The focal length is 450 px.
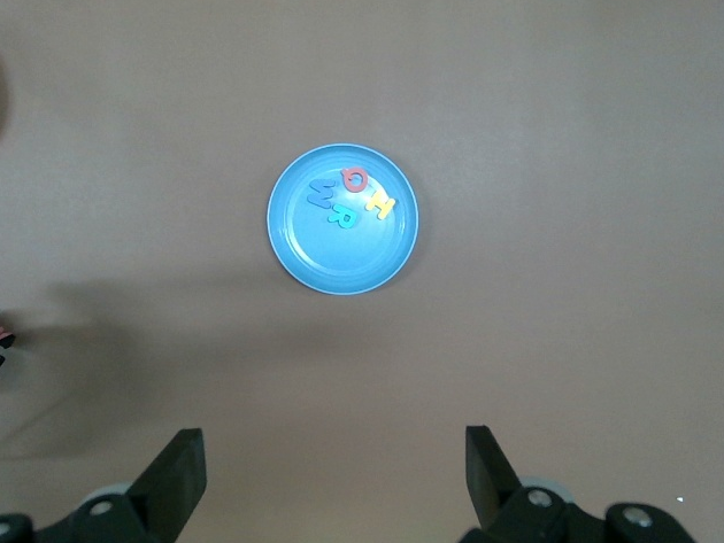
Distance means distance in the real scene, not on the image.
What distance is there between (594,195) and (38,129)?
75.7 cm

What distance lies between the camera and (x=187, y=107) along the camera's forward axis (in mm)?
592

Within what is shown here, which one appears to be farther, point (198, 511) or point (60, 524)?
point (198, 511)

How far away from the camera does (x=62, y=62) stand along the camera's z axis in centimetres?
58.9

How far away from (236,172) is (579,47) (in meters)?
0.481

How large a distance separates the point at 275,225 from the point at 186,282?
6.03 inches

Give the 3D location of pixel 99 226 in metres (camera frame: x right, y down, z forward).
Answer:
(-0.364, -0.062, 0.614)

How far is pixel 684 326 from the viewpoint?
61.0 cm

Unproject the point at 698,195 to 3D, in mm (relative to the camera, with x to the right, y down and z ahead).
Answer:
(452, -102, 589)

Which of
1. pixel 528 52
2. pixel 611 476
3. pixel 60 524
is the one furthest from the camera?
pixel 611 476

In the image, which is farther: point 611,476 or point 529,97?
point 611,476

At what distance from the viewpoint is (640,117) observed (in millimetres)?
580

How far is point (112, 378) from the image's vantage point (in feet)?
2.092

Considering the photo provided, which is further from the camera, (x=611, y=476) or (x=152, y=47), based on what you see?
(x=611, y=476)

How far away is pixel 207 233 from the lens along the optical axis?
611 mm

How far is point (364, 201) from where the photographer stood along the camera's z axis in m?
0.595

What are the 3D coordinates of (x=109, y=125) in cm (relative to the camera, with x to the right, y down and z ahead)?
(-34.0, -19.7, 59.7)

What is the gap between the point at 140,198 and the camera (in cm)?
60.8

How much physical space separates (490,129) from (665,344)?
390mm

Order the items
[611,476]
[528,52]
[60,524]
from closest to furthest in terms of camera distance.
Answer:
1. [60,524]
2. [528,52]
3. [611,476]

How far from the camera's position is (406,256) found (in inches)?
23.02

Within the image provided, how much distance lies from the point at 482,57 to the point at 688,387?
0.541m

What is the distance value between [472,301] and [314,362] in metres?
0.237
